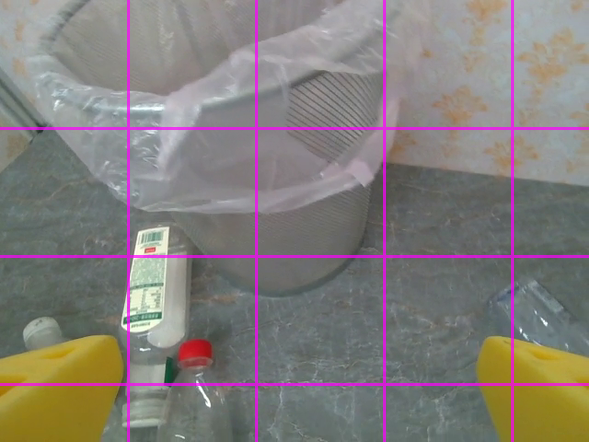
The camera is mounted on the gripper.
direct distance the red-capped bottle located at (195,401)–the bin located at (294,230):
18.8 cm.
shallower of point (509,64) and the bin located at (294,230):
The bin located at (294,230).
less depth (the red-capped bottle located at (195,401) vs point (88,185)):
The red-capped bottle located at (195,401).
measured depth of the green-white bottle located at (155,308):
35.5 cm.
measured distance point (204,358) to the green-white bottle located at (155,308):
7.0 cm.
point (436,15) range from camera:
35.1 cm.
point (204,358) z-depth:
34.6 cm.
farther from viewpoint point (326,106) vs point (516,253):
Point (516,253).
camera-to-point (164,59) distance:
35.9 cm.
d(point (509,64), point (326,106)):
27.5 cm.
